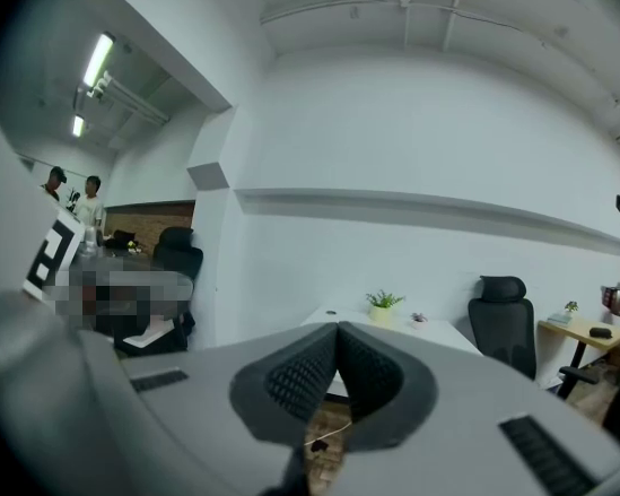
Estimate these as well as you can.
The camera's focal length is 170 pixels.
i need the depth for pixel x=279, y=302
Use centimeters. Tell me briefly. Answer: Pixel x=279, y=302 lies at roughly 120 cm from the camera.
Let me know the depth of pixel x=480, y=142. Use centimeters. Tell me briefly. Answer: Relative to the camera, pixel x=480, y=142 sits at a depth of 64 cm.
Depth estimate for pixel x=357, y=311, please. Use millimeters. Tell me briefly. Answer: Pixel x=357, y=311 appears at a camera distance of 1022 mm.
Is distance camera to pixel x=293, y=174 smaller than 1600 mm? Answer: Yes.
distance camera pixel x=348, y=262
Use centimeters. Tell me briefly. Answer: Pixel x=348, y=262 appears at a camera distance of 106 cm.
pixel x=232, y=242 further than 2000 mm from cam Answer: No.
